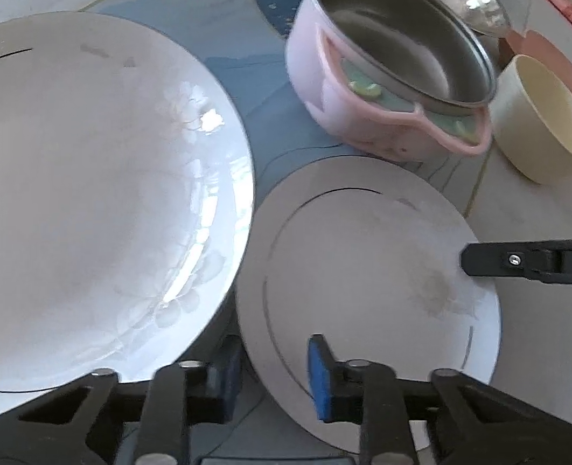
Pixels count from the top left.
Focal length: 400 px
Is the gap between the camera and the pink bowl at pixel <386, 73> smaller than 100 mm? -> No
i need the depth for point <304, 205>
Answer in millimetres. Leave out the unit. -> 206
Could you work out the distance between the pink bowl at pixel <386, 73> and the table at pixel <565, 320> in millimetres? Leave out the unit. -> 236
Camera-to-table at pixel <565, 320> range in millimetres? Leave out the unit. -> 255
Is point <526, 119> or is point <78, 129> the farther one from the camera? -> point <526, 119>
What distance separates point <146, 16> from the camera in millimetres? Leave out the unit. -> 234
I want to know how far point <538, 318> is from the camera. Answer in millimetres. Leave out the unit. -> 244
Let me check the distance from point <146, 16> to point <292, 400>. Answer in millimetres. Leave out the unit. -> 250
